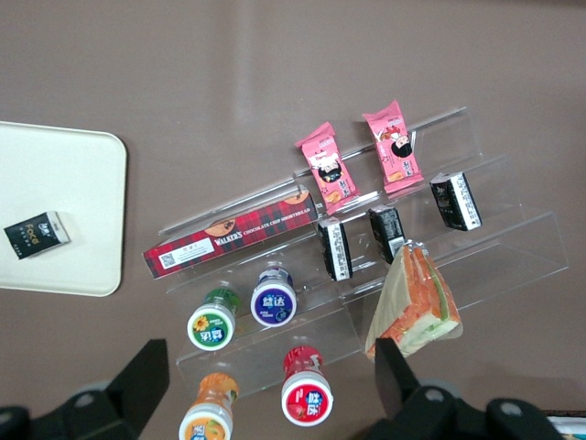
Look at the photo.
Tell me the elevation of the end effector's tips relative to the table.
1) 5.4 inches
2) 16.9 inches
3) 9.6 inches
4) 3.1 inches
2)

